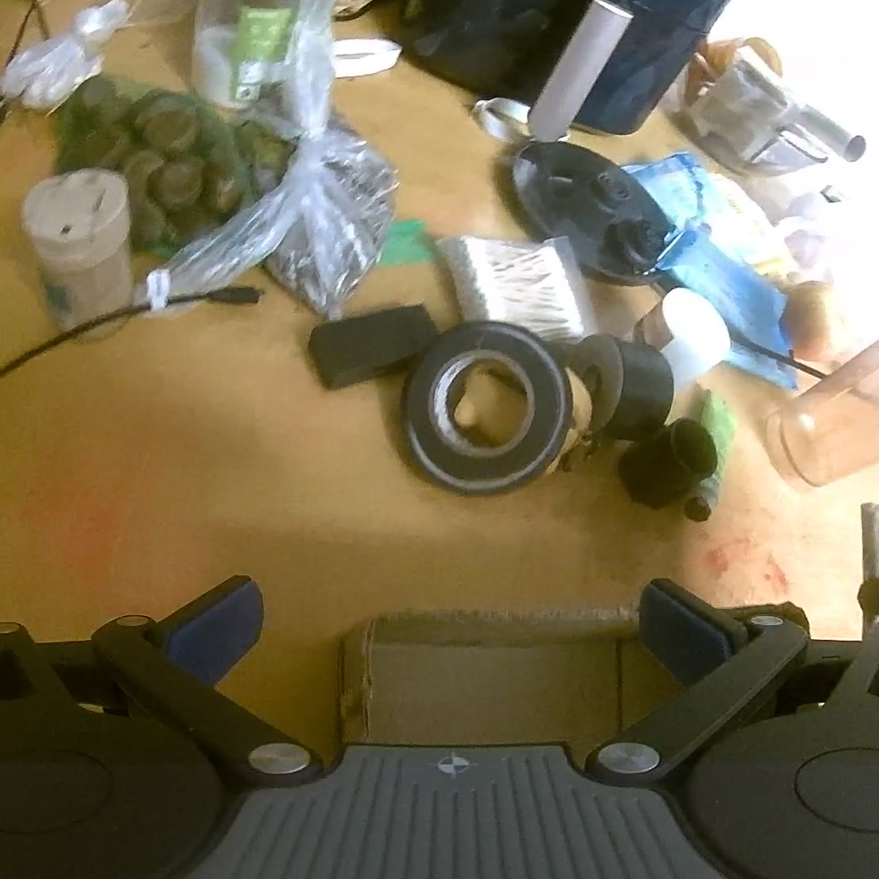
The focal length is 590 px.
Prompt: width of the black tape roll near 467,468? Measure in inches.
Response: Around 2.9 inches

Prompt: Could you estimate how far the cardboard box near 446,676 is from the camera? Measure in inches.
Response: Around 8.8 inches

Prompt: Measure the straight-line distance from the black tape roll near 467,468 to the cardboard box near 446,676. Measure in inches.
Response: Around 3.5 inches

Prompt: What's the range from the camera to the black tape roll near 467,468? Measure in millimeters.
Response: Around 260 millimeters

